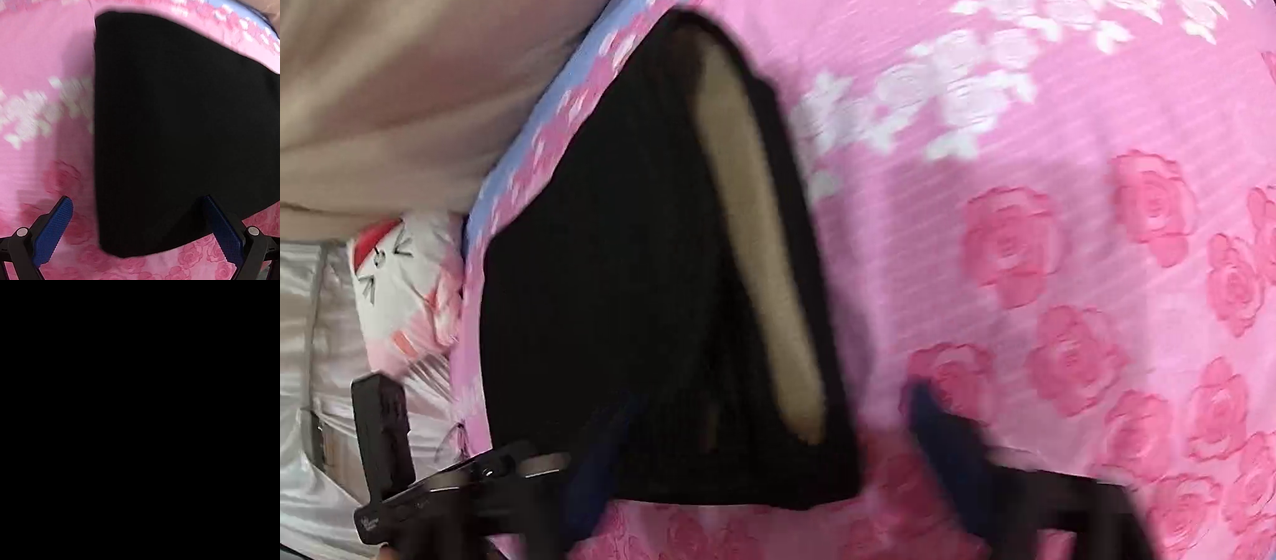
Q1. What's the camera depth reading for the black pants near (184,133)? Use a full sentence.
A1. The photo places the black pants near (184,133) at a depth of 13.0 cm.

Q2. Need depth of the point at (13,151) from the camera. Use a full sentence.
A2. From the lens, the point at (13,151) is about 12.0 cm away.

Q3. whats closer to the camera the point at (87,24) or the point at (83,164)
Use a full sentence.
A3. Of the point at (87,24) and the point at (83,164), the one in front from the camera's view is the point at (83,164).

